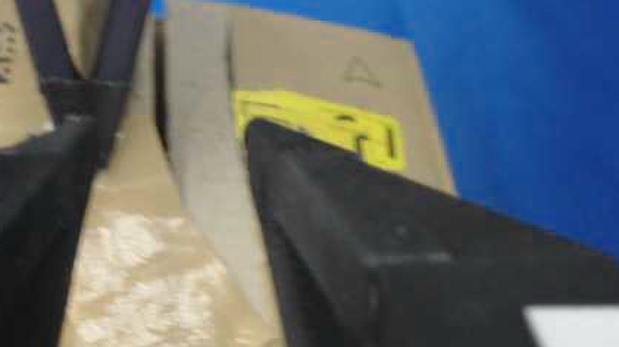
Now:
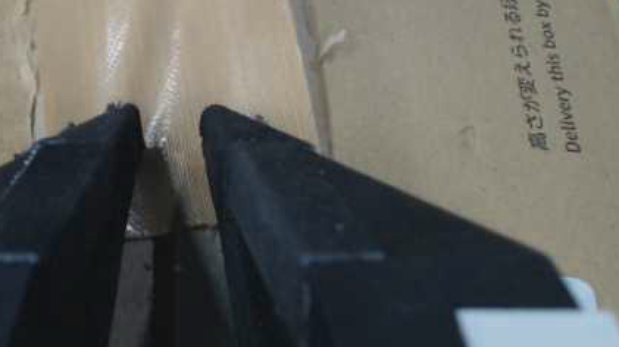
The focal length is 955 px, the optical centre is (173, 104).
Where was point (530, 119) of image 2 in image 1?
hidden
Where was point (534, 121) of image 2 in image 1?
hidden
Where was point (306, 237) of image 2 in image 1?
on the gripper
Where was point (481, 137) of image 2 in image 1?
hidden
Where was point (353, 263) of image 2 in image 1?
on the gripper
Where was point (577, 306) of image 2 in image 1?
on the gripper
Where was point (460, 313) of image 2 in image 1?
on the gripper
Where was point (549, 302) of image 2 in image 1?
on the gripper
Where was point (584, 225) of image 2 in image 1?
out of view
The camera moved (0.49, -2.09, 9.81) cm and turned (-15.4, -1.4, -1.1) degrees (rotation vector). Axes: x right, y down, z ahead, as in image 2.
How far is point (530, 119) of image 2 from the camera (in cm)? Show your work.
In image 1: hidden, so can't triangulate
Depth ~ 19.4 cm
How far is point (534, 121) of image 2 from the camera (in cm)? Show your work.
In image 1: hidden, so can't triangulate
Depth ~ 19.4 cm
